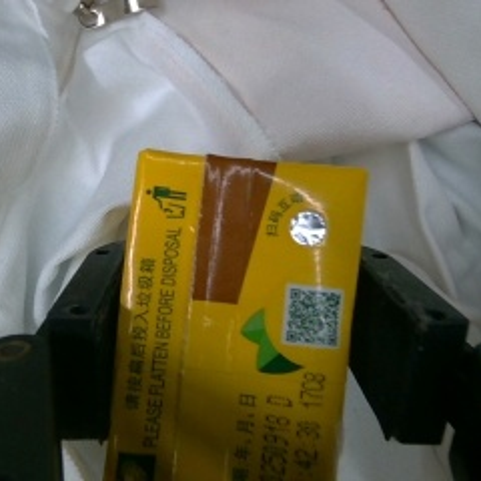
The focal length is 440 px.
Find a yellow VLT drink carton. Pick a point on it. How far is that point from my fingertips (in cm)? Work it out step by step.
Where the fingertips would meet: at (226, 265), depth ≈ 11.2 cm
Yellow VLT drink carton: at (243, 255), depth ≈ 7.1 cm
Forward = object depth − fingertip depth = 7.1 − 11.2 = -4.1 cm
Right of the fingertips ≈ 0.0 cm
Down from the fingertips ≈ -0.4 cm
Straight-line distance = √(forward² + right² + down²) = √((-4.1)² + 0.0² + (-0.4)²) = 4.1 cm
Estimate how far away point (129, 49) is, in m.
0.17
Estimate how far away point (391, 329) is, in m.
0.08
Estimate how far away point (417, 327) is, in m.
0.07
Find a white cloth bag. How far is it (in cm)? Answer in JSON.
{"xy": [347, 81], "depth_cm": 14.7}
